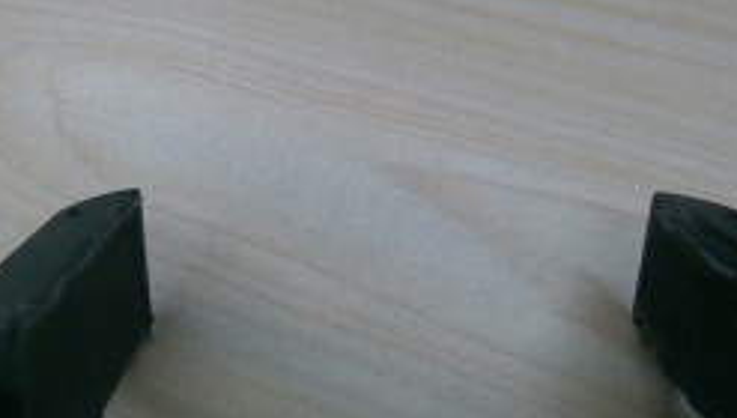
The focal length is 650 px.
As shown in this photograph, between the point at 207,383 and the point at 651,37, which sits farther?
the point at 651,37

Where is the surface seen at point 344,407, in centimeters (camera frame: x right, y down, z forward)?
(-0.4, 3.0, 9.8)

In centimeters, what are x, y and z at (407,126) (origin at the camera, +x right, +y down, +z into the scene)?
(0.7, -1.5, 12.2)

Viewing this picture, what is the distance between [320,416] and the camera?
9.7 centimetres

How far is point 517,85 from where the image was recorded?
0.127 meters

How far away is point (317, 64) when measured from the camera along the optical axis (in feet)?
0.418

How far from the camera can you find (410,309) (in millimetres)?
106

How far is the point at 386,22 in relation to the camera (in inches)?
5.25

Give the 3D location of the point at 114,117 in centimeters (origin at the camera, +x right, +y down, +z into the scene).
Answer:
(-4.8, -1.7, 12.0)

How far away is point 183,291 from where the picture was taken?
0.105 metres

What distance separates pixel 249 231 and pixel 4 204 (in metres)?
0.044

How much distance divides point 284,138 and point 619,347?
6.6cm

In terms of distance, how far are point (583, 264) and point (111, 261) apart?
7.5cm

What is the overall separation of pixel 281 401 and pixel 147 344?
0.076 ft

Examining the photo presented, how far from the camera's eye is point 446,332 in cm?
10.4

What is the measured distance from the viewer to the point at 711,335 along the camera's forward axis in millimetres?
76

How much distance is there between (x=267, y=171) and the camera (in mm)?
116

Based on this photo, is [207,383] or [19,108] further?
[19,108]

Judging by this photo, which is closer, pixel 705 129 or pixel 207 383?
pixel 207 383

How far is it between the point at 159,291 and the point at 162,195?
0.059ft

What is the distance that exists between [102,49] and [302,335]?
0.237 ft
